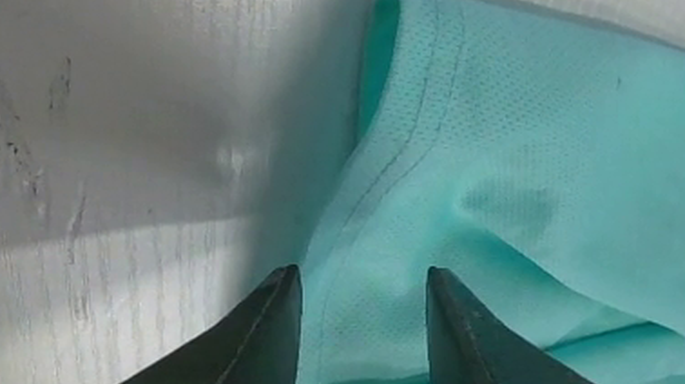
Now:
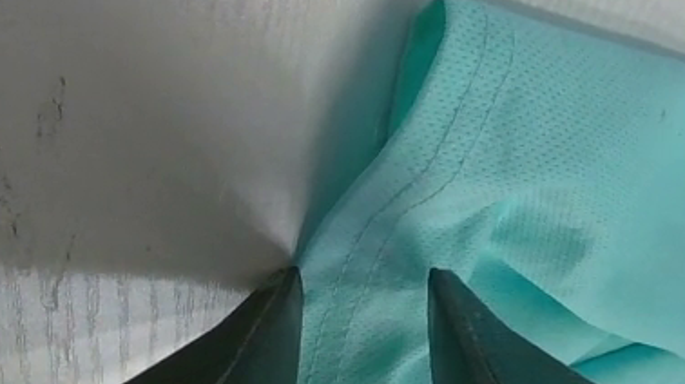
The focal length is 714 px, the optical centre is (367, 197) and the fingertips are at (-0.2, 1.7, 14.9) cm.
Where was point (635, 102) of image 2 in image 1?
[589, 73]
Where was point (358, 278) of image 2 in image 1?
[350, 247]
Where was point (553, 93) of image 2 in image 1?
[510, 65]
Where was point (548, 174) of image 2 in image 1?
[518, 142]
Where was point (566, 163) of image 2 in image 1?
[534, 133]
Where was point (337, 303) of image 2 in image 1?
[332, 272]
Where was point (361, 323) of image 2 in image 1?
[353, 285]
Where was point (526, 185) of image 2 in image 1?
[499, 152]
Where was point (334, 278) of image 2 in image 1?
[328, 252]
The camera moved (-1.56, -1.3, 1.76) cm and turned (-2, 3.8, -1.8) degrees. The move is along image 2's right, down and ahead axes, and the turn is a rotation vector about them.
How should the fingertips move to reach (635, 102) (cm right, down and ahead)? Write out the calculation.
Same point in image 1: (589, 73)
Lens distortion: small
Corrected for the turn = (589, 73) rotated by (2, -3.8, 1.8) degrees = (543, 56)
Shift in x = 543 - 635 = -92 px
Pixels from centre = 543 - 367 = 176 px
Depth = (focal length * move right - pixels from centre * move ahead) / shift = (714 * (-1.56) - 176 * 1.76) / (-92) = (-1113.84 - 309.76) / (-92) = -1423.6 / (-92) = 15.5 cm
Right of the camera = (x - centre x) * depth / focal length = (635 - 367) * 15.5 / 714 = 5.8 cm
Down from the camera = (y - centre y) * depth / focal length = (102 - 197) * 15.5 / 714 = -2.1 cm
Offset = (right, down, depth) - fingertips = (5.8, -2.1, 15.5) - (-0.2, 1.7, 14.9) = (6.0, -3.8, 0.6) cm
Is that point where the fingertips would close? no
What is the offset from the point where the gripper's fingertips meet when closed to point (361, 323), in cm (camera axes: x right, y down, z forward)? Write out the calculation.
Same point in image 1: (353, 285)
Lens distortion: small
Corrected for the turn = (353, 285) rotated by (2, -3.8, 1.8) degrees = (303, 259)
Shift in y = 259 - 323 = -64 px
Pixels from centre = 259 - 197 = 62 px
Depth = (focal length * move down - pixels from centre * move ahead) / shift = (714 * (-1.3) - 62 * 1.76) / (-64) = (-928.2 - 109.12) / (-64) = -1037.32 / (-64) = 16.2 cm
Right of the camera = (x - centre x) * depth / focal length = (361 - 367) * 16.2 / 714 = -0.1 cm
Down from the camera = (y - centre y) * depth / focal length = (323 - 197) * 16.2 / 714 = 2.9 cm
Offset = (right, down, depth) - fingertips = (-0.1, 2.9, 16.2) - (-0.2, 1.7, 14.9) = (0.1, 1.2, 1.3) cm
Is that point where the fingertips would close? maybe
